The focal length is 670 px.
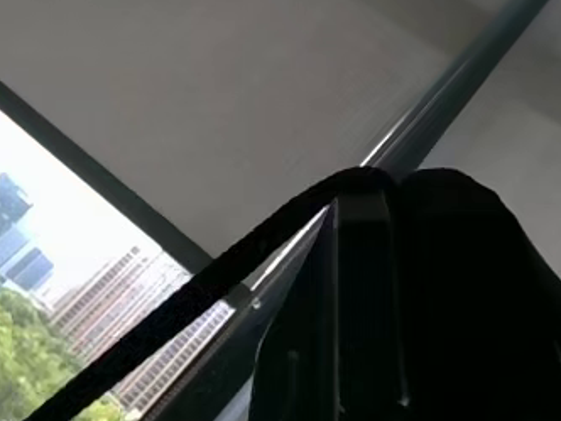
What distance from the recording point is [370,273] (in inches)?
2.80

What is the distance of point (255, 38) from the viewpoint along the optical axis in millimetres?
723

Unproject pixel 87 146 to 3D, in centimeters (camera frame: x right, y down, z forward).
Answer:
(-19.6, -6.6, 69.1)

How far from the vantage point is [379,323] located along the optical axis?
0.218 feet

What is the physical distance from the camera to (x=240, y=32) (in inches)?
28.55

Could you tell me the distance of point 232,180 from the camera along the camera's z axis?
2.226ft

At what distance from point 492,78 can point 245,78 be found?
0.269 m

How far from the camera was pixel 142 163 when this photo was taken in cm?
68.5

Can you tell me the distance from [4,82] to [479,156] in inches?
19.85

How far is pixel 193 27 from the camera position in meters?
0.727

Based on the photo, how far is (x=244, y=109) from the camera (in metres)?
0.700

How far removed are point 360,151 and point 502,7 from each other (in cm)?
24.5

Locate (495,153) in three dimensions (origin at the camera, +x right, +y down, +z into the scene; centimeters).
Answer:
(22.4, -6.0, 67.9)

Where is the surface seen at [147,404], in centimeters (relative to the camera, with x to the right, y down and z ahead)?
(-11.6, 17.1, 61.8)

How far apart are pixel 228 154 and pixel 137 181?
0.095 m

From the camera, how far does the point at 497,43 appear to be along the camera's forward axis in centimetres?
71.9
